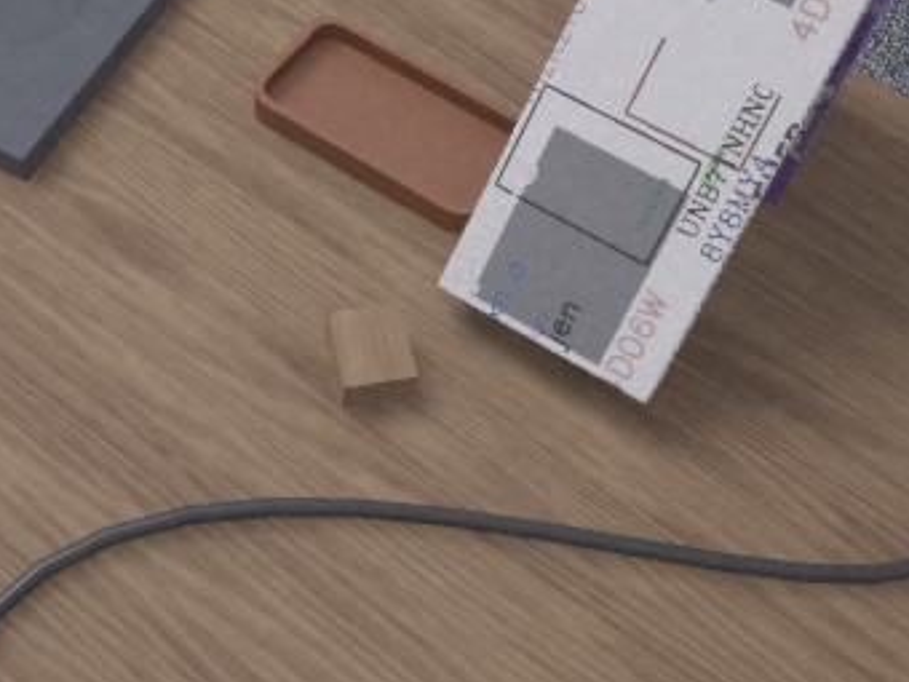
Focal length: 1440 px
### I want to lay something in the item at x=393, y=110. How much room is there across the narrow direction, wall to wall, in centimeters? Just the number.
4.1

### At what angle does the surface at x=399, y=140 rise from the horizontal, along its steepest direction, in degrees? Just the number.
0

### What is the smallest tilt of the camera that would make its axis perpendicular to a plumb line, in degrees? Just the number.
59

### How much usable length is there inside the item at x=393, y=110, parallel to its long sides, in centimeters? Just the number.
8.2

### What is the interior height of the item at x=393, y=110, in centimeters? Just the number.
0.8

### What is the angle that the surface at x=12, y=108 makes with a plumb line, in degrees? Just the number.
90

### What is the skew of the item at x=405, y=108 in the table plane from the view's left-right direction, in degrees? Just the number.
32

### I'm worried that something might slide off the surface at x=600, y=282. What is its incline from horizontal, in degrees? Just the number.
47

